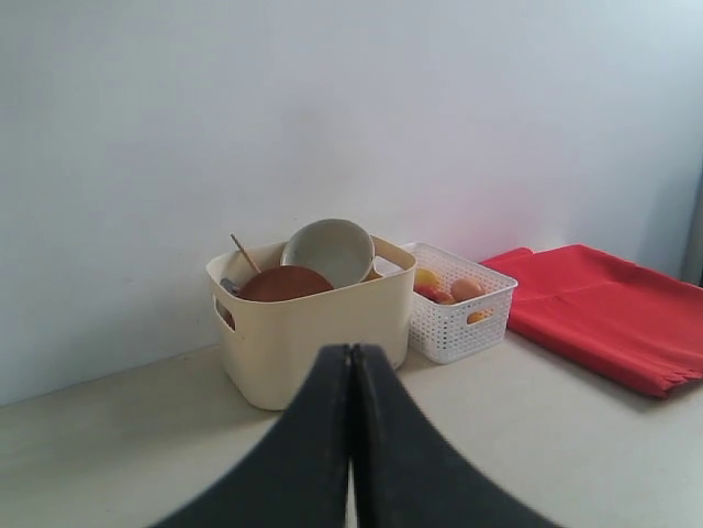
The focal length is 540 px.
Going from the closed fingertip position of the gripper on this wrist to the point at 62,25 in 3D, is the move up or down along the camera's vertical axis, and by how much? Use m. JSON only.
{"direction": "up", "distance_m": 0.249}

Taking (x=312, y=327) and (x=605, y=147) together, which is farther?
(x=605, y=147)

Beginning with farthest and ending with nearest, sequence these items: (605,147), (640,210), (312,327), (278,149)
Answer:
(640,210), (605,147), (278,149), (312,327)

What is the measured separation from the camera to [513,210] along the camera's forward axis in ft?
3.35

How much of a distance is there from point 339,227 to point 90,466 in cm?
39.8

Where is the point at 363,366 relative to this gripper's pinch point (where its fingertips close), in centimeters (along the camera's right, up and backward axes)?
(0.1, 0.8, 1.7)

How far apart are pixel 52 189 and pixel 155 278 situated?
160 millimetres

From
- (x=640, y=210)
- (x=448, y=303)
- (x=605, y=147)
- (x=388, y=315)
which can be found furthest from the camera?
(x=640, y=210)

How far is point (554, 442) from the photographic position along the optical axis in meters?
0.57

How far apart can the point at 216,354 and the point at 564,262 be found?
667 millimetres

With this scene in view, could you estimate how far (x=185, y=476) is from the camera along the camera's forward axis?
1.734 ft

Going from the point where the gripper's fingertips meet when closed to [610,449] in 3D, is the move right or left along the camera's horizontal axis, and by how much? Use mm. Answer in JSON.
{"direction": "right", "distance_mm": 263}

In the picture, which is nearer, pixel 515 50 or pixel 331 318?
pixel 331 318

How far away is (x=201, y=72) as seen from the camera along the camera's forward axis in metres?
0.64

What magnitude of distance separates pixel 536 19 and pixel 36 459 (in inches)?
36.36

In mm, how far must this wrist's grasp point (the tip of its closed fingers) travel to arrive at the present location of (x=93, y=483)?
514

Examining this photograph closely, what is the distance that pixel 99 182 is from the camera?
2.033 feet

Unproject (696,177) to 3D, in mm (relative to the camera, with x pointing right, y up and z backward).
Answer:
(856, 151, -1346)

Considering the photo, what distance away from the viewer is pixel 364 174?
81.0 centimetres

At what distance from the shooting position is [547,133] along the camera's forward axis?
1.00 metres

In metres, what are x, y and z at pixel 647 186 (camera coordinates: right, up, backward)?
(0.676, 0.119, -1.238)

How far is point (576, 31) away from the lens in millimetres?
957

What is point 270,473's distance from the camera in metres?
0.07

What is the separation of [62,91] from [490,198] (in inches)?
27.15

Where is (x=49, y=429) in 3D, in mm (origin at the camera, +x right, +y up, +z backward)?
(-329, -209, -600)

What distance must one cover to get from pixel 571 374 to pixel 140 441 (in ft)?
1.69

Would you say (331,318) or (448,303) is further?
(448,303)
